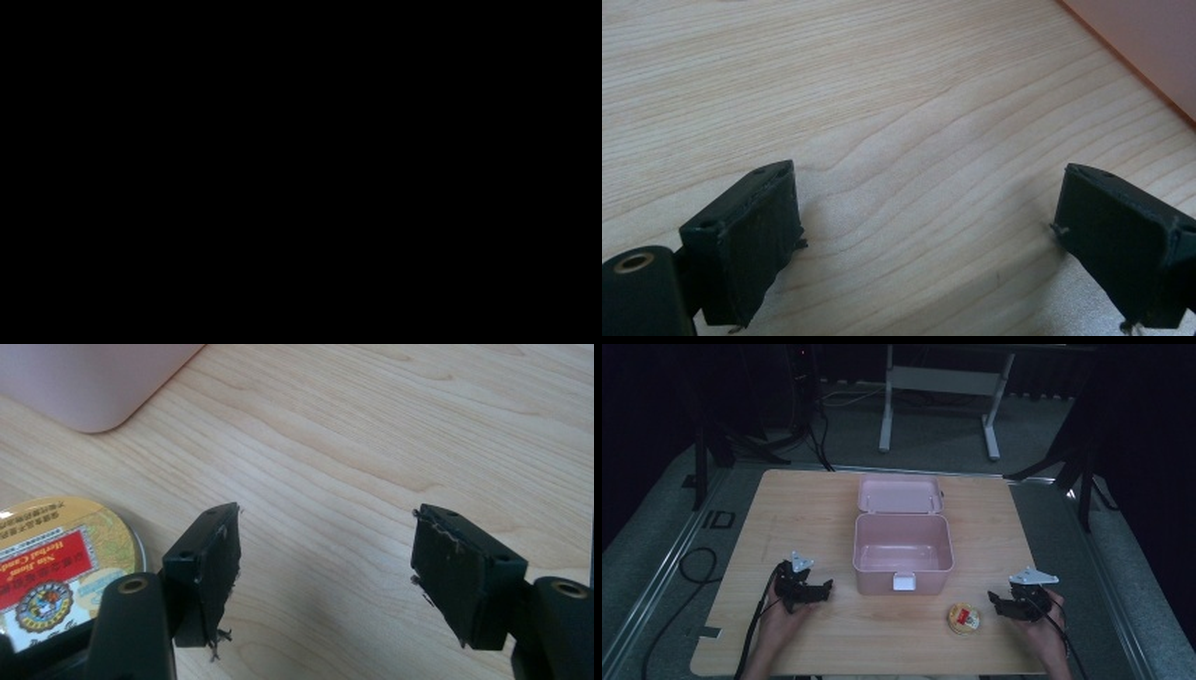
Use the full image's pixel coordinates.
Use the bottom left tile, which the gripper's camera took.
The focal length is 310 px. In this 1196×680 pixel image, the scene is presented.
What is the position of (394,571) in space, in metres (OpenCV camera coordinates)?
(0.050, 0.030, 0.153)

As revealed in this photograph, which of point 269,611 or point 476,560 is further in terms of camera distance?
point 269,611

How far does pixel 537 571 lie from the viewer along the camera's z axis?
16.3cm

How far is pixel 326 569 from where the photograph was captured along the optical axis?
0.150m

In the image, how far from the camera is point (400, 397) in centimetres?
20.7

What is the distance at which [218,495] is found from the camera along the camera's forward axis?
16.1 centimetres

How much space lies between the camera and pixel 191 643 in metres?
0.074

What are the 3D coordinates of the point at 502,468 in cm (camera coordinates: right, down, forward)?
(13.1, -2.8, 19.1)

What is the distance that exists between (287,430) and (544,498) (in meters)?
0.162

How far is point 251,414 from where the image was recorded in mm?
186

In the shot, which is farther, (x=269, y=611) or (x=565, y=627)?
(x=269, y=611)

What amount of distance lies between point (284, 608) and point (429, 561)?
0.072 m

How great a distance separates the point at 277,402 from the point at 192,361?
6.4 centimetres

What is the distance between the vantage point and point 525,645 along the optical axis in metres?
0.066

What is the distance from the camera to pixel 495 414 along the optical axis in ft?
0.692

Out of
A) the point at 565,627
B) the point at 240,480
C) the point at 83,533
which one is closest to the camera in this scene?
the point at 565,627

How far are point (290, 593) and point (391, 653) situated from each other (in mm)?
53
